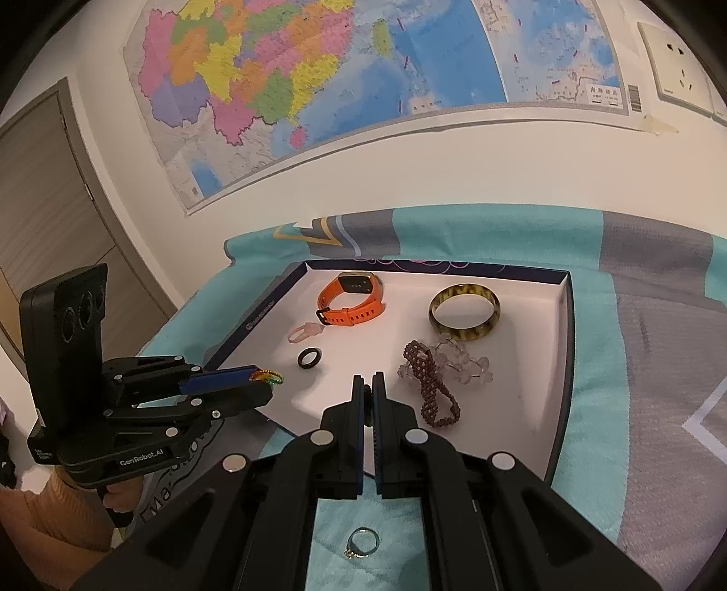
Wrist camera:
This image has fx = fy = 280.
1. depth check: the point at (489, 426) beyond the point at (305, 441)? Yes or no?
yes
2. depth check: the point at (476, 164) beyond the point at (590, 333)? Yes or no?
yes
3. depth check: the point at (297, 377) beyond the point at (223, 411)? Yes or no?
yes
